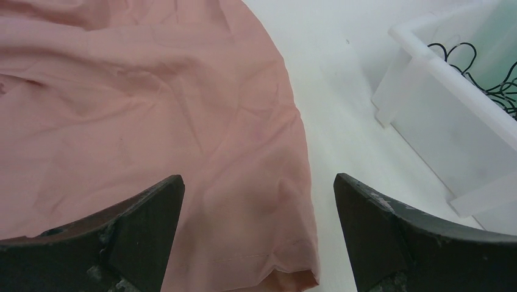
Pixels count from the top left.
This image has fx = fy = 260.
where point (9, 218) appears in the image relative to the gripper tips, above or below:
below
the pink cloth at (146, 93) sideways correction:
left by 10cm
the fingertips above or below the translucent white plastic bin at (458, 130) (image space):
below
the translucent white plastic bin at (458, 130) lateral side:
right
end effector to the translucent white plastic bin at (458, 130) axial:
4cm
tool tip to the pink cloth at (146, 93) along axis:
10cm
